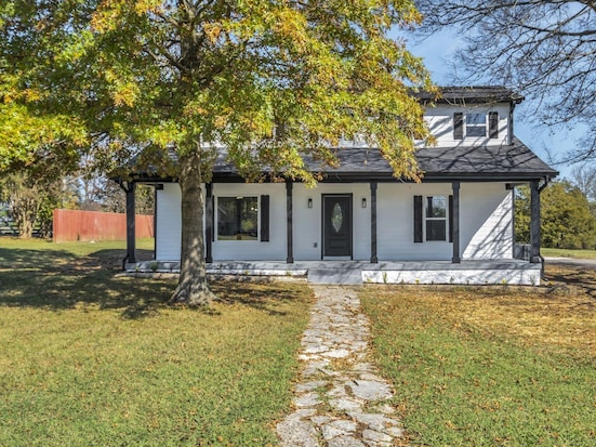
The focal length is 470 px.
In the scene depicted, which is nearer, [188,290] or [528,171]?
[188,290]

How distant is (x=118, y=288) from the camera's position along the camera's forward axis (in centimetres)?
1062

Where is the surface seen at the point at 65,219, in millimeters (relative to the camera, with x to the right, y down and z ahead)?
(-12748, -233, 26109)

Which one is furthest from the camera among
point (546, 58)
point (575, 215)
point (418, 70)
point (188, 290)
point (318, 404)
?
point (575, 215)

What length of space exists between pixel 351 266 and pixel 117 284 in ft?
19.0

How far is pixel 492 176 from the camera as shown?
40.2 ft

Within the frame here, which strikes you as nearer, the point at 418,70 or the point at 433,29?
the point at 418,70

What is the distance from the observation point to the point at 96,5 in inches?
235

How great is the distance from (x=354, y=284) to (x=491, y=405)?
7.96 m

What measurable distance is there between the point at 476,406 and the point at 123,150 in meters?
7.66

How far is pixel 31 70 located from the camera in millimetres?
5975

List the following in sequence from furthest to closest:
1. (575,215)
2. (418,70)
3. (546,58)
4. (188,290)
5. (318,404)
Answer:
(575,215)
(546,58)
(188,290)
(418,70)
(318,404)

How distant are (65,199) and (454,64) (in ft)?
91.7

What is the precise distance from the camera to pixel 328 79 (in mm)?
5752

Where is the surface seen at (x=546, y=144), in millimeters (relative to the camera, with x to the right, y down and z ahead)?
(7499, -2379, 13740)

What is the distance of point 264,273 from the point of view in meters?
12.5

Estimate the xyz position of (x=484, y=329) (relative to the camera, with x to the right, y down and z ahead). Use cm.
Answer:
(289, 165, 711)

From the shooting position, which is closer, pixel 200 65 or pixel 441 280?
pixel 200 65

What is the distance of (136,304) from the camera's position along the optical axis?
881cm

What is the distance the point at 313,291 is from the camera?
1069 centimetres

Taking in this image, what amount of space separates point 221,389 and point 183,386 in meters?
0.38

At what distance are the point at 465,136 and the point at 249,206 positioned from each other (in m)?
7.07

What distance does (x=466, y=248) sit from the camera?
14.0m
